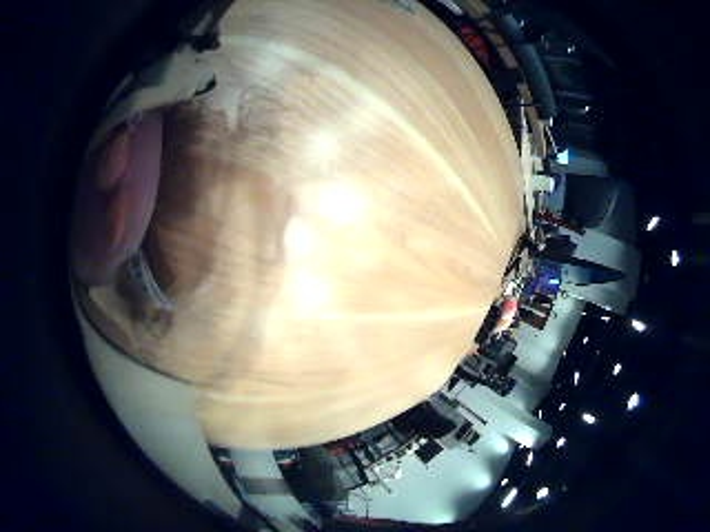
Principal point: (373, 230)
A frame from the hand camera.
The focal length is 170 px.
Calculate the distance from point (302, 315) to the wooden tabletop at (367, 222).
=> 8.1 cm.
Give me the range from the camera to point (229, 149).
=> 6.2 cm.
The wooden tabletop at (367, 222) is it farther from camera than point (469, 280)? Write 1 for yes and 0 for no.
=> 0
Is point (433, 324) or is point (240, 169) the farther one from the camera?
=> Point (433, 324).
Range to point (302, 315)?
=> 10.7 cm.
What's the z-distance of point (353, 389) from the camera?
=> 16.1 cm.
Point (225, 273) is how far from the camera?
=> 7.5 cm.
